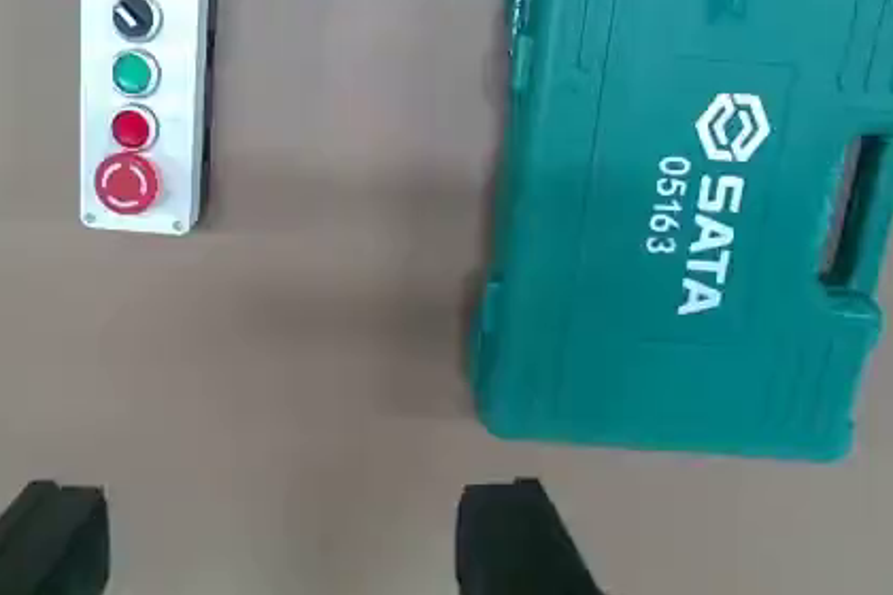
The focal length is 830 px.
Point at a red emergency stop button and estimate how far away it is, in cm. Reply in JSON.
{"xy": [126, 179], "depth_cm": 50.8}
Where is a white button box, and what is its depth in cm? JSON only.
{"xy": [181, 103], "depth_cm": 50.6}
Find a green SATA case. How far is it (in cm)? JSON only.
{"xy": [715, 175], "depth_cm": 50.5}
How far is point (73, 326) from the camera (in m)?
0.622
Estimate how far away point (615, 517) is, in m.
0.651
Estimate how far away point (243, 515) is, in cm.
66.1
